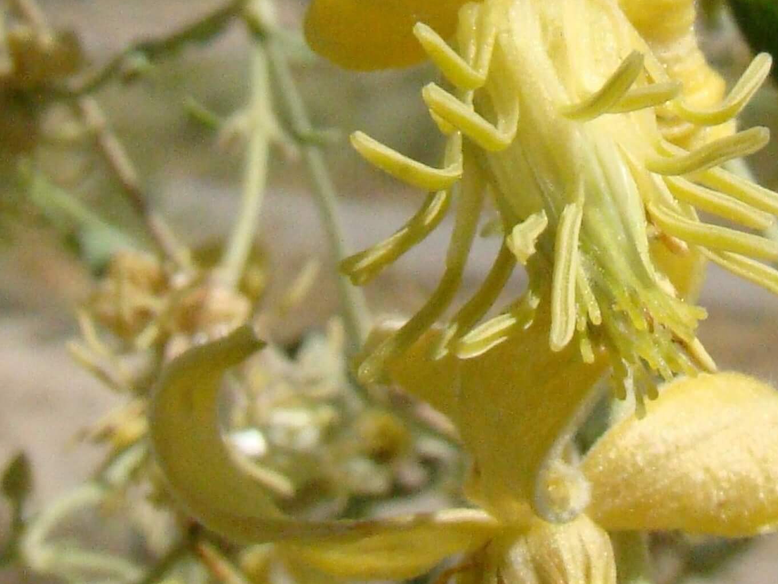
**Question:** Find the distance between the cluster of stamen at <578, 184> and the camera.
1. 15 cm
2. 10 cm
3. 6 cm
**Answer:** 2

